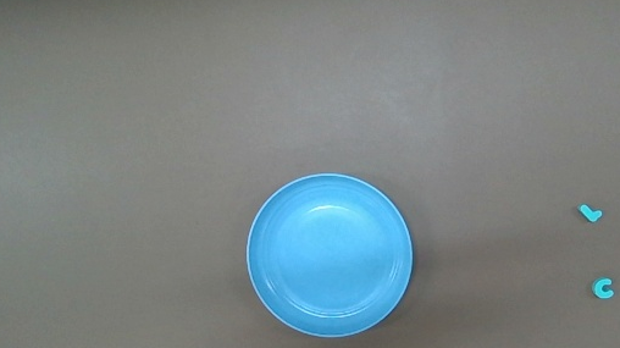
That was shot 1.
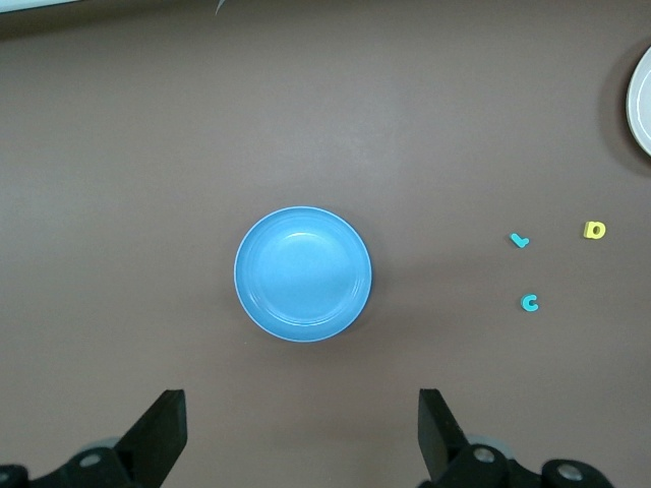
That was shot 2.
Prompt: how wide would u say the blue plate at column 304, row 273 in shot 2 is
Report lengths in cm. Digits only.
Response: 19.7

